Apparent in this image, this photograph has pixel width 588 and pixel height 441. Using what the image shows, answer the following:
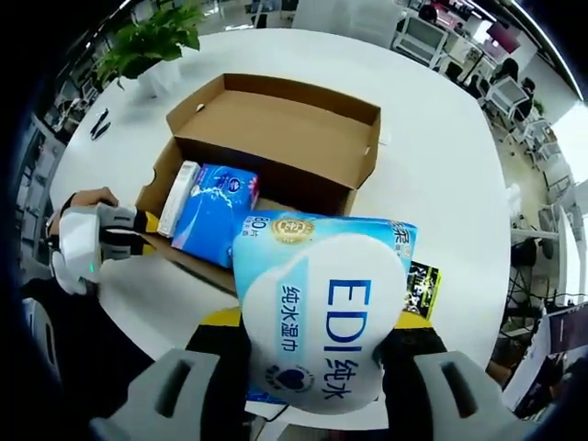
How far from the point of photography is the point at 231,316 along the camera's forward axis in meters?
0.089

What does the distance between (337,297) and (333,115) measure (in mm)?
289

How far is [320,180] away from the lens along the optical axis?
22.8cm

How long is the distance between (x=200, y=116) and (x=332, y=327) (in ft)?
1.128

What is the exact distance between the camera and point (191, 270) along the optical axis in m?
0.269

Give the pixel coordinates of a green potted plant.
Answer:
[148,41]

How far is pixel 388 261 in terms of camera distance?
7.5 cm

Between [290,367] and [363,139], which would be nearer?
[290,367]

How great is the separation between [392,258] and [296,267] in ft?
0.133

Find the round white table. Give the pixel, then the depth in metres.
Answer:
[441,165], 0.347 metres

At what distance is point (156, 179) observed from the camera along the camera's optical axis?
0.229 meters

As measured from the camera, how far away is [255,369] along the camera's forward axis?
3.02 inches

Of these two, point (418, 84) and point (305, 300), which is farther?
point (418, 84)

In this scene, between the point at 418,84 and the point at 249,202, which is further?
the point at 418,84

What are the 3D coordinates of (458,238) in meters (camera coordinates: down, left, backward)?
(0.030, -0.309, -0.303)

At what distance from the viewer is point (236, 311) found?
9.3 centimetres

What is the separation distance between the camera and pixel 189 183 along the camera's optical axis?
243 millimetres

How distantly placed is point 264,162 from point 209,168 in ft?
0.303

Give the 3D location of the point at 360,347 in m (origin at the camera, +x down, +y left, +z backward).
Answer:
(0.058, -0.025, -0.075)
